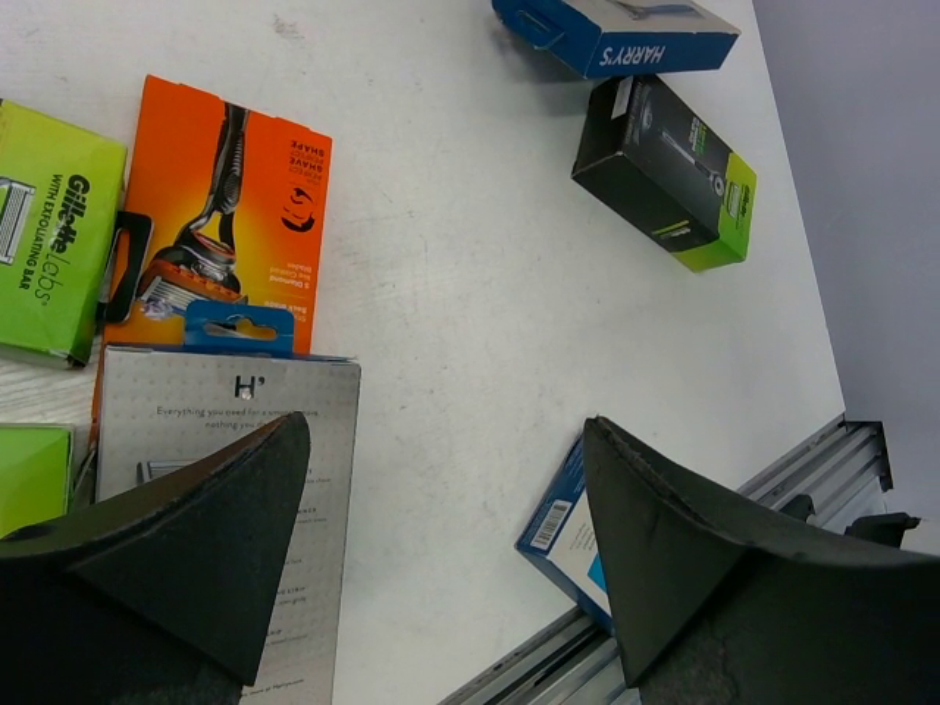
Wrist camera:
In the photo, does the black-and-lime box at (x=651, y=157) appear to the left of the hand? Reply YES or NO. NO
left or right of the jaws: the green box at (x=60, y=169) left
If the gripper moves 70 cm in the direction it points, is it still short of the black-and-lime box at (x=651, y=157), or not? Reply YES or NO. NO
What's the approach distance from the fingertips to the green box at (x=60, y=169)? Give it in centimetres. 12.8 cm
